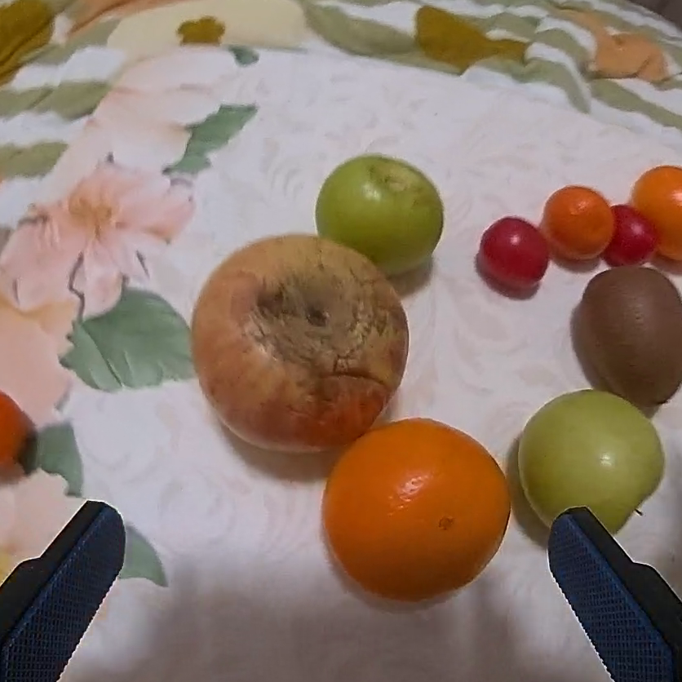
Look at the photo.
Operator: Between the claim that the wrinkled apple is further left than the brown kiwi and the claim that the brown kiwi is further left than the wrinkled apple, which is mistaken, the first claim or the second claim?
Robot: The second claim
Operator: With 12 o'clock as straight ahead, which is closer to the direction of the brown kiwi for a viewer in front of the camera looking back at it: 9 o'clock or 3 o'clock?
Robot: 9 o'clock
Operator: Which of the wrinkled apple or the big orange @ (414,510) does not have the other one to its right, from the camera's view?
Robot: The big orange
